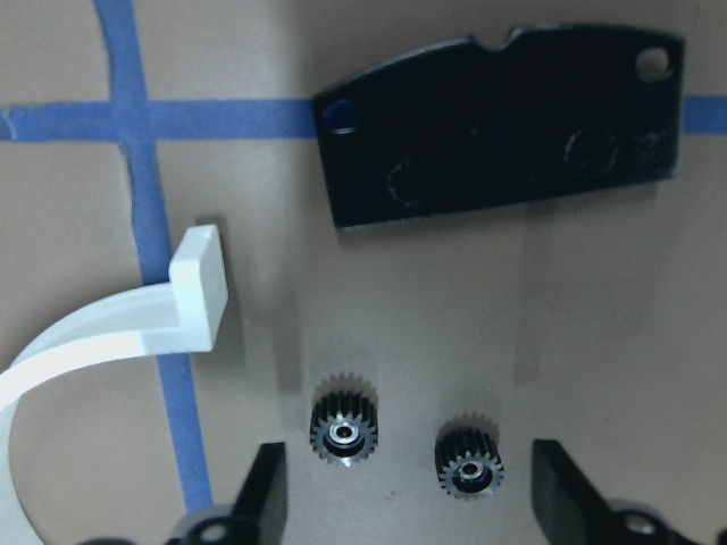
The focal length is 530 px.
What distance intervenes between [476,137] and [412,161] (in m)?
0.017

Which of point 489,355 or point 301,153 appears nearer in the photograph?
point 301,153

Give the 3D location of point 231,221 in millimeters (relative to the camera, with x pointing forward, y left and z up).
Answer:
(148, 38, 15)

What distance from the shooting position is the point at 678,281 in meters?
0.158

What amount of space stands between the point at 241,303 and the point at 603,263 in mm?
108

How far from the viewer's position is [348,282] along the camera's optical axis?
0.156 m

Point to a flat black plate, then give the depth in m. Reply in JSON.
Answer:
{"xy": [500, 126], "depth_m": 0.129}

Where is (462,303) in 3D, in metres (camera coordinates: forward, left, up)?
(0.160, -0.029, -0.009)

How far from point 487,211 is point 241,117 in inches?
2.82

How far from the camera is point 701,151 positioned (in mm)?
144

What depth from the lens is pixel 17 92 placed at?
5.25 inches

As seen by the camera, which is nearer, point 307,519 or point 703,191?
point 703,191

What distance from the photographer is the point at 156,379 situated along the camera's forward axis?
168 mm

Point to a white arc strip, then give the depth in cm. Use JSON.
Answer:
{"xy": [102, 330], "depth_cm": 13.8}

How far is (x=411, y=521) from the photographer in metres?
0.194

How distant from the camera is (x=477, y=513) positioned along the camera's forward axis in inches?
7.59

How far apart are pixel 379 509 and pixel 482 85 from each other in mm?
148

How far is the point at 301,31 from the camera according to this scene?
0.130 metres

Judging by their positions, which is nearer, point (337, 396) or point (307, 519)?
point (337, 396)
